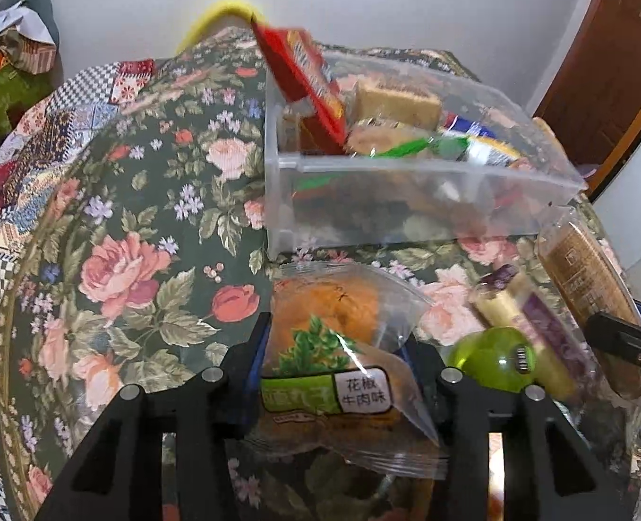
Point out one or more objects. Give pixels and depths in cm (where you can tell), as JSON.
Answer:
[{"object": "brown wooden door", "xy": [616, 58]}, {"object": "purple-and-cream wrapped bar", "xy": [522, 318], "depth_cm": 14.0}, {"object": "orange-brown bun", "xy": [328, 318]}]

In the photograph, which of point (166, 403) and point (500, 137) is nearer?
point (166, 403)

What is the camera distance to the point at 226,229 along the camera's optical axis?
18.9 centimetres

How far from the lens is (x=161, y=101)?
0.765ft

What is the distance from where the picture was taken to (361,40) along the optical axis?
1123 millimetres

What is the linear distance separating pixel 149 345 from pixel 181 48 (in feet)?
4.504

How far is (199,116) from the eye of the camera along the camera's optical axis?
230mm

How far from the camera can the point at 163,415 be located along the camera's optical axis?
6.5 centimetres

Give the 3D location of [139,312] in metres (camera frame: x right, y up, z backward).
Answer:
(-0.106, -0.031, -0.144)

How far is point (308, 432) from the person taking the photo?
7.1cm

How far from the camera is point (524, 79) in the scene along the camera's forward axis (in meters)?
1.372

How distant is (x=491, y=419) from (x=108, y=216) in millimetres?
236

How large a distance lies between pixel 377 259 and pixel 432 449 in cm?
12.8

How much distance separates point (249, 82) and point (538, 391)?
0.345m

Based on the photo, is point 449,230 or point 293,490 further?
point 449,230

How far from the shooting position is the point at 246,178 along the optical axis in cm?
21.3

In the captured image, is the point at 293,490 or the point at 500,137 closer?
the point at 293,490

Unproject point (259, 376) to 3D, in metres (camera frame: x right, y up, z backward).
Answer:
(-0.018, -0.034, -0.080)
